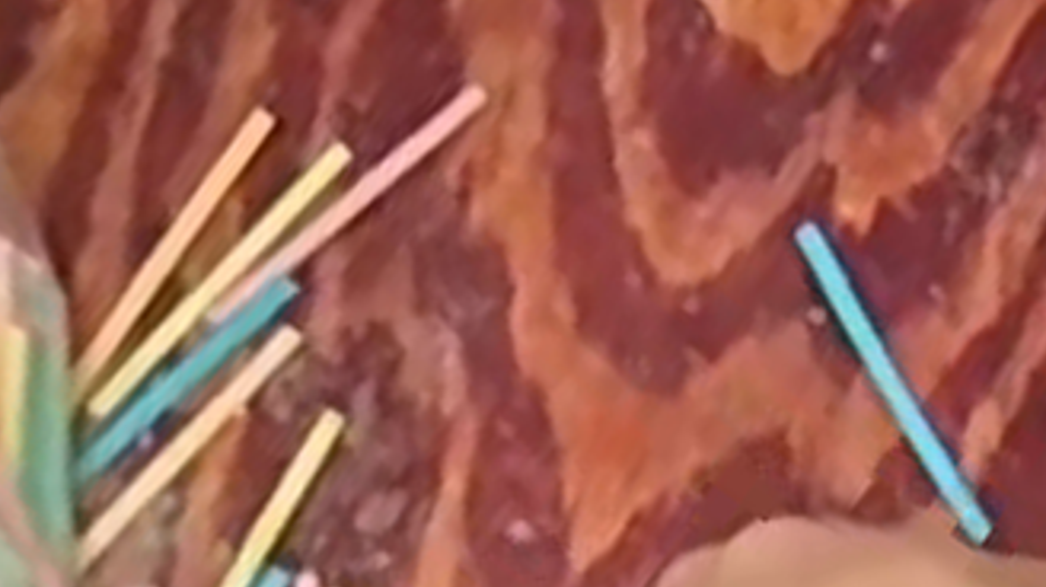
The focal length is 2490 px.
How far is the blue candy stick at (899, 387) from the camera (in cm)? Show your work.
Edges: (799, 224), (984, 546)
Actual span ≈ 6.2 cm
Apparent span = sqrt((984 - 799)^2 + (546 - 224)^2) = 371 px
Depth = focal length * actual span / apparent span = 2490 * 6.2 / 371 = 41.6 cm
